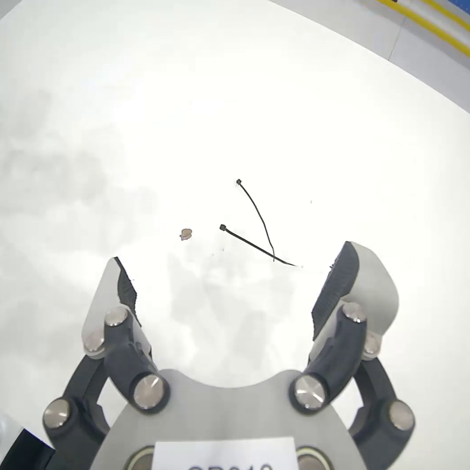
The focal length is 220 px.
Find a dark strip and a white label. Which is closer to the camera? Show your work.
Dark strip: pixel (222, 226), depth ≈ 23.0 cm
White label: pixel (276, 454), depth ≈ 4.7 cm
Depths: 4.7 < 23.0
Answer: white label
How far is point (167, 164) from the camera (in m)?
0.240
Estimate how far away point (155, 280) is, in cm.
21.4
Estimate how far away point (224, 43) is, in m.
0.280
